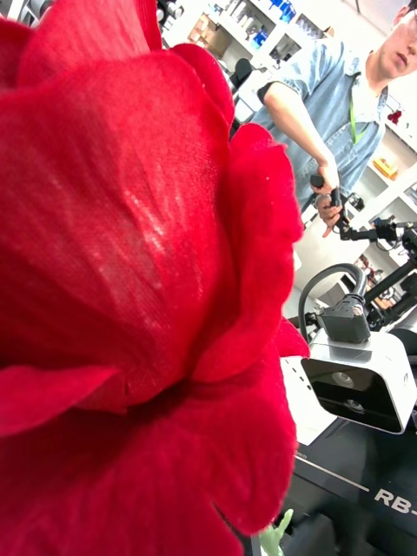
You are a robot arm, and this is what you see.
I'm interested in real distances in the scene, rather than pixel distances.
the point at (386, 175) / the point at (403, 115) distance: 0.78 m
deeper of the point at (336, 335) and the point at (295, 27): the point at (295, 27)
measured distance the point at (246, 75) to the point at (336, 335): 2.12 m
